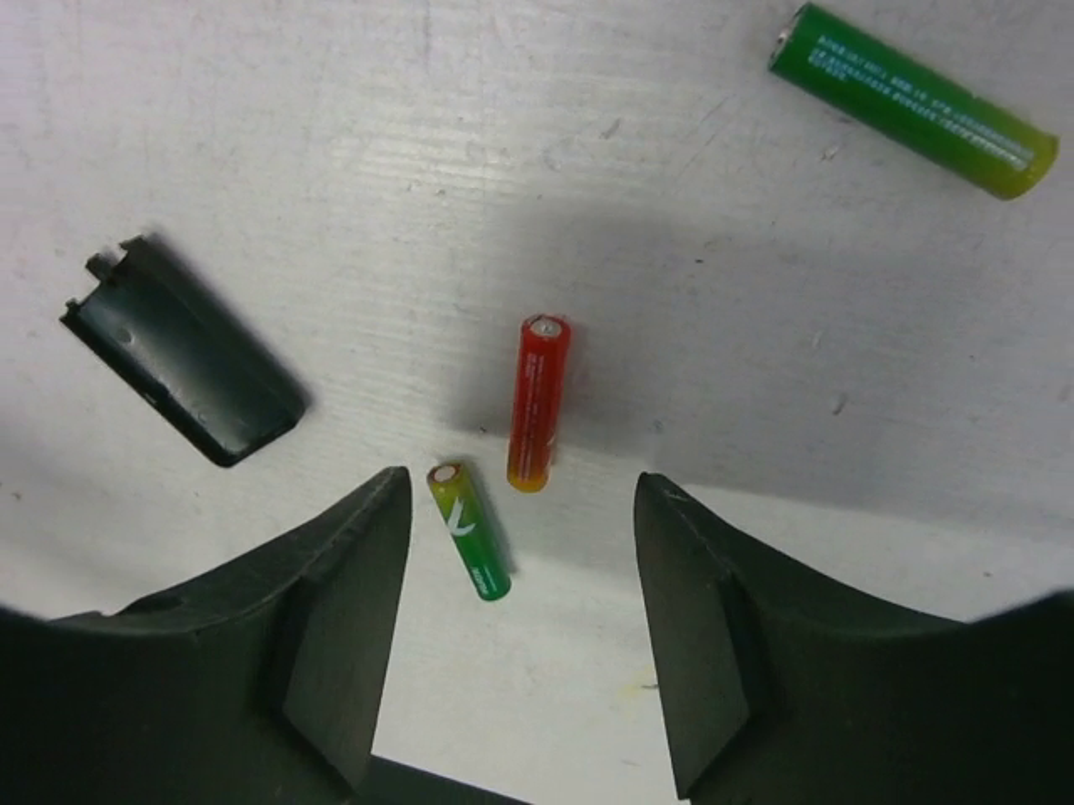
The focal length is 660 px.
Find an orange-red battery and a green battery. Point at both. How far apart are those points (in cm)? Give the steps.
Orange-red battery: pixel (546, 334), depth ~ 13.4 cm
Green battery: pixel (826, 57), depth ~ 9.4 cm
Offset in the image plane ~ 5.3 cm
Depth offset = 13.4 - 9.4 = 4.0 cm
Distance = sqrt(offset in the image plane**2 + depth offset**2) = sqrt(5.3**2 + 4.0**2) = 6.6 cm
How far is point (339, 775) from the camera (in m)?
0.09
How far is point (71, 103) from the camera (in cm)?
13.7
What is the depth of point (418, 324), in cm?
14.9
